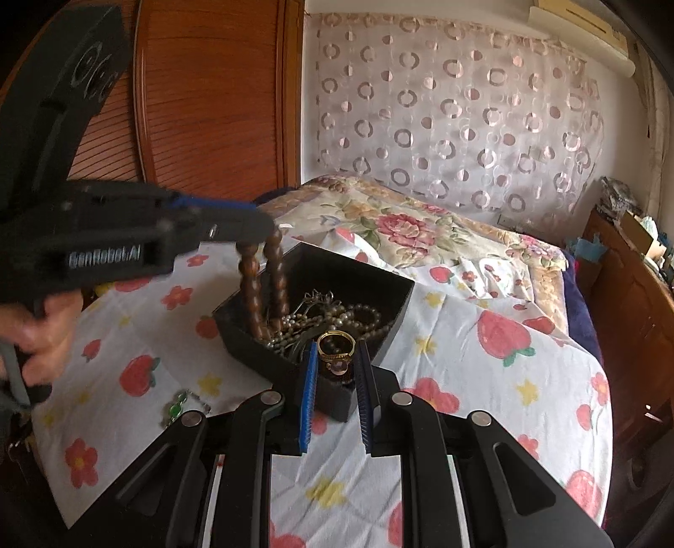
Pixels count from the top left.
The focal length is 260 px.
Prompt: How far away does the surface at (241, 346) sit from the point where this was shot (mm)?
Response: 195 mm

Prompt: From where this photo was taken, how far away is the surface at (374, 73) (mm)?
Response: 1447 mm

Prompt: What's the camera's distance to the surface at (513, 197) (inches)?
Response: 59.3 in

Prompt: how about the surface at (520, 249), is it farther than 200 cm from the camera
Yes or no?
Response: No

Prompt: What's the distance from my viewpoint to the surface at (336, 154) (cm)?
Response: 200.7 cm

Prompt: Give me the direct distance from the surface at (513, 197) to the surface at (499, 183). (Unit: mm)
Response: 149 mm

